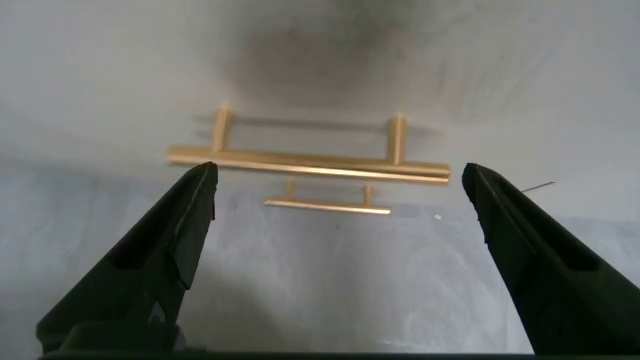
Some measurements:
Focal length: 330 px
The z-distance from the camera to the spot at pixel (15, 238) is sixty centimetres.
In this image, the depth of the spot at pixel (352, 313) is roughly fifty-three centimetres.
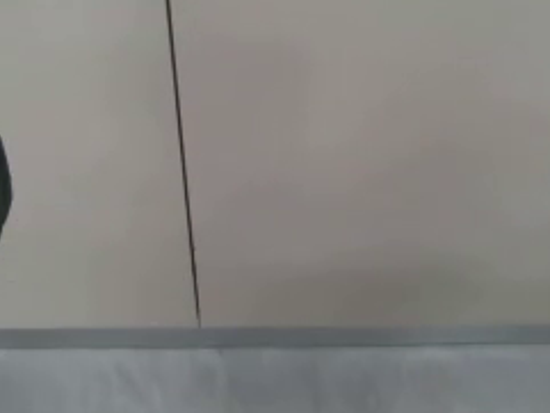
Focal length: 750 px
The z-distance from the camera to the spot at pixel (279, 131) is fifty-two centimetres.
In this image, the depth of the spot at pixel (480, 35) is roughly forty-eight centimetres.
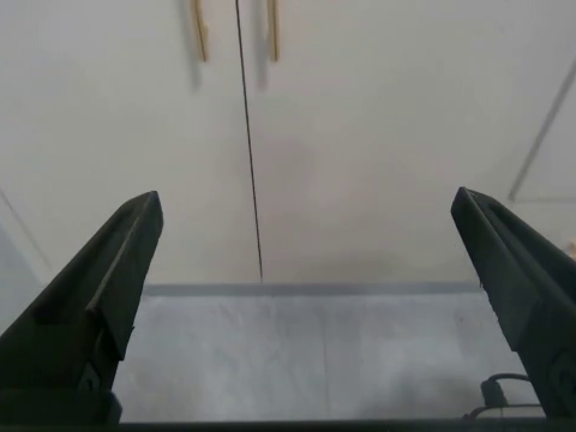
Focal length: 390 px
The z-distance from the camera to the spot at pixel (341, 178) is fifty-four centimetres.
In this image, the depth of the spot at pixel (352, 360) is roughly seventy-one centimetres.
